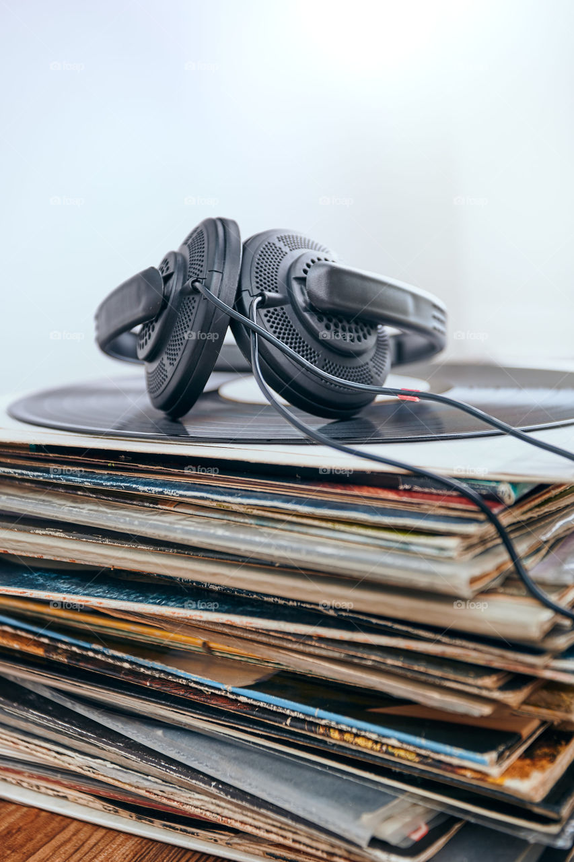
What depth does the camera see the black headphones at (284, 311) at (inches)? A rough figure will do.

Approximately 17in.

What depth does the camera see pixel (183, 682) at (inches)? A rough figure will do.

Approximately 15in.

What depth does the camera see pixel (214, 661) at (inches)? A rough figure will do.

Approximately 15in.

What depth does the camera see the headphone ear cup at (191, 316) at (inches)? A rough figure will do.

Approximately 17in.

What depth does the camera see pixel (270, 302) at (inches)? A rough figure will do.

Approximately 17in.

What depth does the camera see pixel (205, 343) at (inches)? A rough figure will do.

Approximately 17in.

